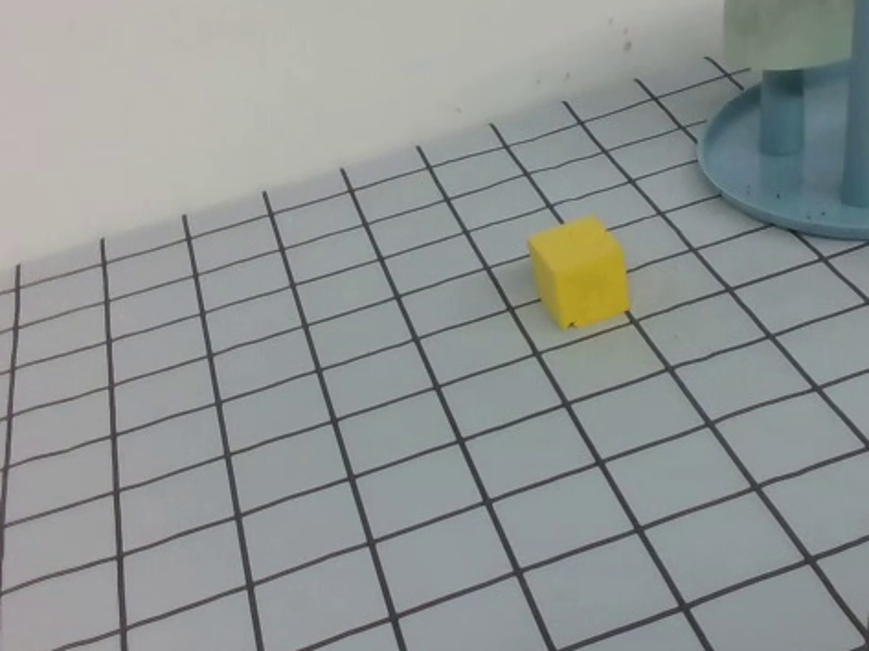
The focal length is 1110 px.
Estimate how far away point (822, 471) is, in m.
0.442
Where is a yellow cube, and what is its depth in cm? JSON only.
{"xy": [579, 262], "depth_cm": 52.1}
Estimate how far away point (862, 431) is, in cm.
45.6
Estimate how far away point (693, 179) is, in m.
0.637
